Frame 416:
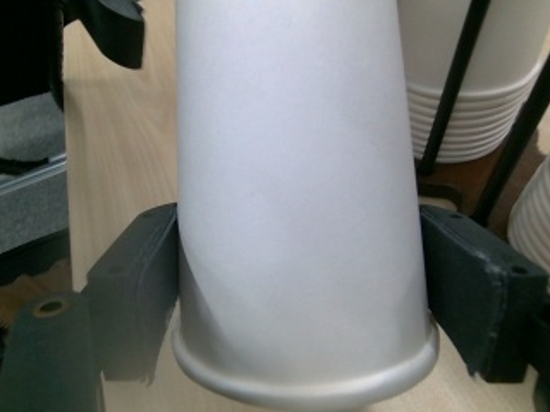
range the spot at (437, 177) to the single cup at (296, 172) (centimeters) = 15.4
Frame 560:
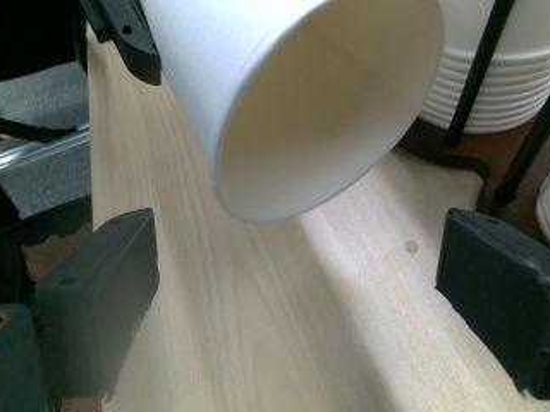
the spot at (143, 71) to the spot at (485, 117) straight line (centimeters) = 15.7
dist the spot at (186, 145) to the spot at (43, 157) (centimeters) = 120.1
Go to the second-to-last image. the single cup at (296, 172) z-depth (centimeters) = 6.4
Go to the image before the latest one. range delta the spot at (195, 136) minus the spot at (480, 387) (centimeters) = -7.2
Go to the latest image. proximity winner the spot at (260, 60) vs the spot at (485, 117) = spot at (260, 60)
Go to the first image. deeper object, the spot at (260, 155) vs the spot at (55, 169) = spot at (55, 169)
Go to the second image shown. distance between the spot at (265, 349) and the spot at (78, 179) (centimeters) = 114.0
